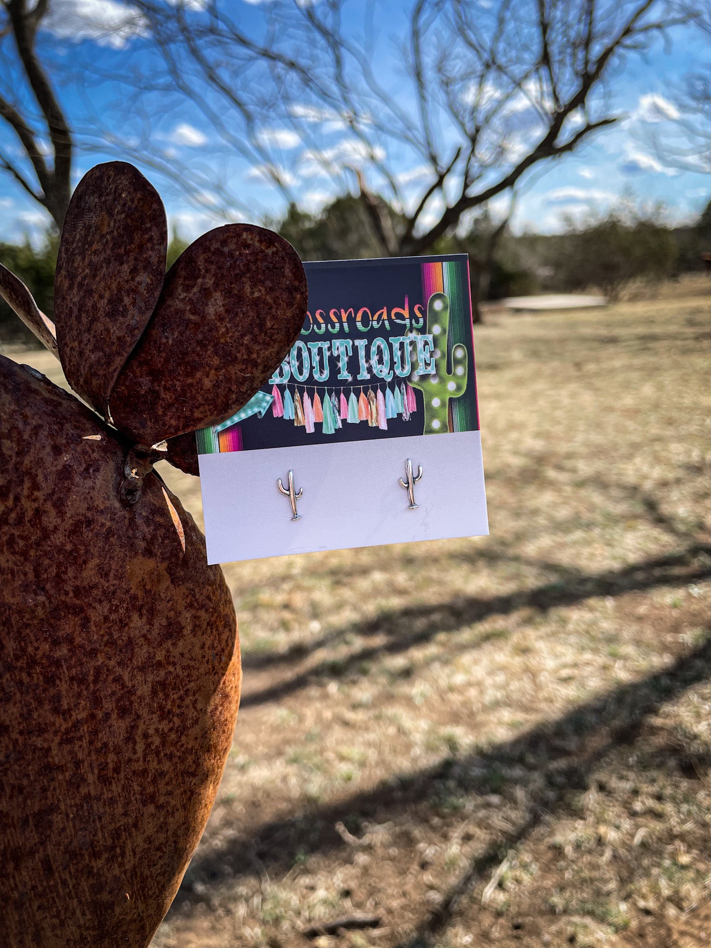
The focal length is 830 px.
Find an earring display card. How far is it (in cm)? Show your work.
Location: (356, 422)
Edge pixels: (250, 558), (466, 257)
Size in pixels = √((466 − 250)² + (558 − 257)²) = 370 px
Actual size ≈ 7.6 cm
Distance = focal length × actual size ÷ size in pixels = 830 × 7.6 ÷ 370 = 17.0 cm
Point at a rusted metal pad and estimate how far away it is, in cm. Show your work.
Location: (107, 275)
Edge pixels: (88, 402), (124, 163)
Size in pixels = √((124 − 88)² + (402 − 163)²) = 242 px
Actual size ≈ 4.3 cm
Distance = focal length × actual size ÷ size in pixels = 830 × 4.3 ÷ 242 = 14.7 cm
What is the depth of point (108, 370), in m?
0.146
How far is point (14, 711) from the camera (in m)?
0.146
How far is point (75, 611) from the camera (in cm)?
14.8
